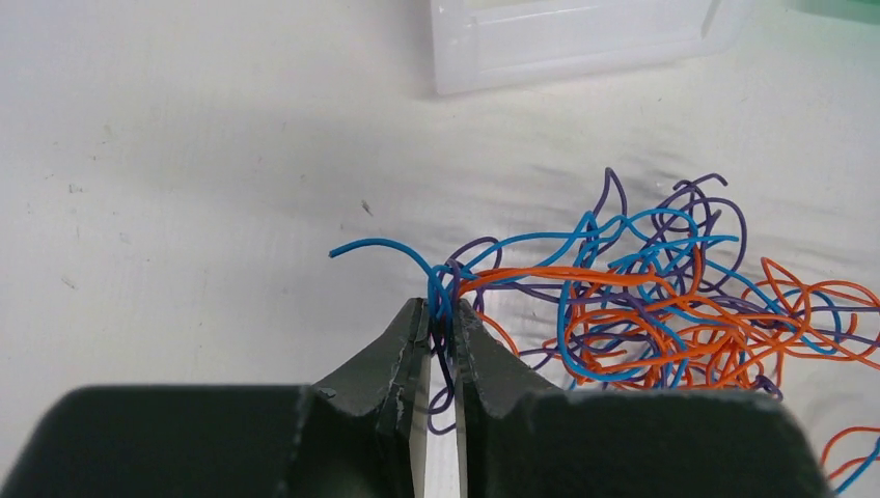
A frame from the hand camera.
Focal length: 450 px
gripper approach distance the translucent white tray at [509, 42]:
8.3 cm
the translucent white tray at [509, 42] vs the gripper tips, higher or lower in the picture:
higher
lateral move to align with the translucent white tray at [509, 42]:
right: 2.6 cm
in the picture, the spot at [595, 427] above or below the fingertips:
below
